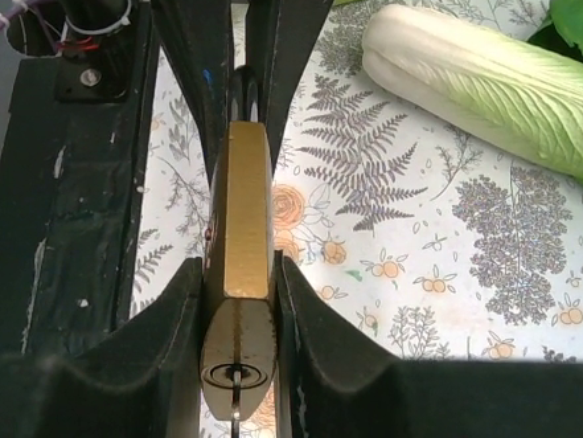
Distance of the point at x=154, y=327 from the lens? Spell it out. four inches
Distance of the brass padlock at x=246, y=188 from the lens? Spell it out. four inches
Distance of the point at x=458, y=229 from the lens? Spell it out. sixteen inches
Distance of the point at x=50, y=78 from the lens? Spell it out. nineteen inches
